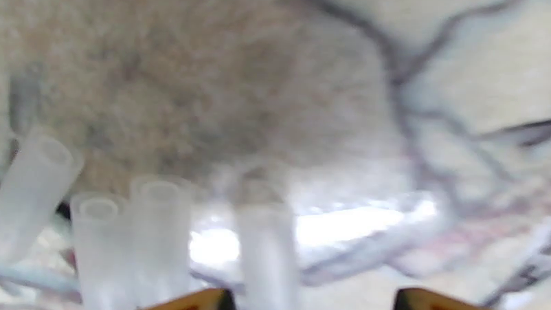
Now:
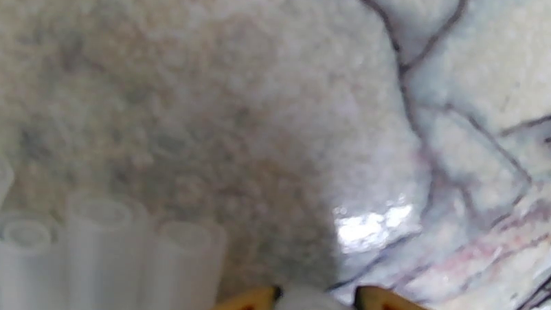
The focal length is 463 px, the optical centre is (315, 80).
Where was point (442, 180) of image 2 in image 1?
[428, 174]
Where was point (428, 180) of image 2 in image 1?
[415, 173]
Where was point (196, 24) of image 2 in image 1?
[229, 47]
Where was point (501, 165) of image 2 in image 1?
[481, 164]
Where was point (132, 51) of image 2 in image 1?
[180, 67]
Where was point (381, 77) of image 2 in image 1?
[376, 90]
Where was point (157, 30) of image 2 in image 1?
[199, 51]
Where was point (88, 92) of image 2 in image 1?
[144, 97]
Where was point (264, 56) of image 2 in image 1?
[283, 72]
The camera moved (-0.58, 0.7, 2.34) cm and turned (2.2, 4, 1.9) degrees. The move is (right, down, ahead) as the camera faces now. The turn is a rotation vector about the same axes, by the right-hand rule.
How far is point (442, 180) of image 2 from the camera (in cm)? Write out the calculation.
Same point in image 1: (428, 174)
Lens distortion: too large to triangulate
Depth ≈ 10.2 cm
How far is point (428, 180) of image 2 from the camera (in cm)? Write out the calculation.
Same point in image 1: (415, 173)
Lens distortion: small
Corrected for the turn = (415, 173) rotated by (-2.2, -4, -1.9) degrees = (386, 188)
Disparity in x = 386 - 428 = -42 px
Pixels from centre = 386 - 315 = 71 px
Depth = (focal length · move right - pixels from centre · move ahead) / disparity = (463 · (-0.58) - 71 · 2.34) / (-42) = (-268.54 - 166.14) / (-42) = -434.68 / (-42) = 10.3 cm
